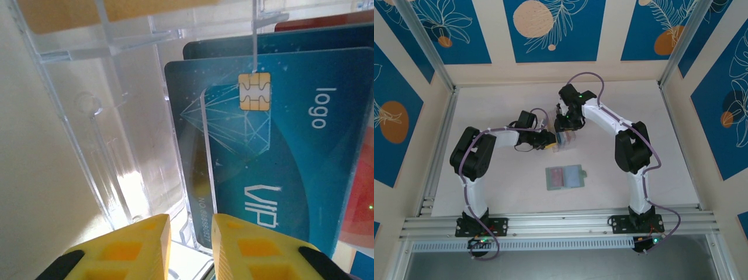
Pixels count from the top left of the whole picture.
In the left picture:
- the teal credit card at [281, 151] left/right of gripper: right
